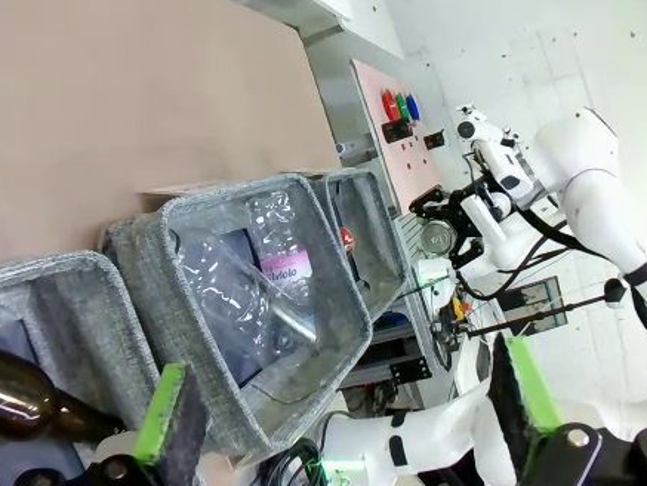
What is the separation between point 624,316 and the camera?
10.937 ft

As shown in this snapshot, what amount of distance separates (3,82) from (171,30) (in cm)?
29.3

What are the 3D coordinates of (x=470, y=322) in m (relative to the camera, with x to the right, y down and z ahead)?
(0.717, 0.391, 2.550)

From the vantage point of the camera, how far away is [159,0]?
1.987ft

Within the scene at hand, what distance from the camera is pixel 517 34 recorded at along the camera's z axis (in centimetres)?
320.1

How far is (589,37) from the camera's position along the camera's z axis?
303.1 centimetres

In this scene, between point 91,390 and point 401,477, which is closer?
point 91,390

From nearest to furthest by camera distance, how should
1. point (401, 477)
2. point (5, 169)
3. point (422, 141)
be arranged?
point (5, 169) < point (401, 477) < point (422, 141)

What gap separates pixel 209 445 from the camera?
1.399 ft

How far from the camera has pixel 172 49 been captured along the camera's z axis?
0.61 meters

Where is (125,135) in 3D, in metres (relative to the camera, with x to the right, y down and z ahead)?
(-0.196, -0.105, 0.499)

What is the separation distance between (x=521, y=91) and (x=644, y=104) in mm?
849

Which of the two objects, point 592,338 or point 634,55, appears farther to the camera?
point 592,338

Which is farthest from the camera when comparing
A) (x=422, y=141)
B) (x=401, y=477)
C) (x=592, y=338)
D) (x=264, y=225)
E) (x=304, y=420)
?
(x=592, y=338)

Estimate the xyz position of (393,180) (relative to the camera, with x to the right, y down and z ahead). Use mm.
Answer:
(251, -226, 1918)

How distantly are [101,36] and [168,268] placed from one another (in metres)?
0.28

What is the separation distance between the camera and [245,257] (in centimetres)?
64.2

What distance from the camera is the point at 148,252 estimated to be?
15.57 inches

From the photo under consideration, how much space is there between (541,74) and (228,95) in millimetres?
3076

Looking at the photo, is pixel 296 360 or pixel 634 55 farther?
pixel 634 55

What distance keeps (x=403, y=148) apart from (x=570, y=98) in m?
1.72

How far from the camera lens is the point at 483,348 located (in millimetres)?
2547

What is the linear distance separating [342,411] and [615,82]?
3055 mm
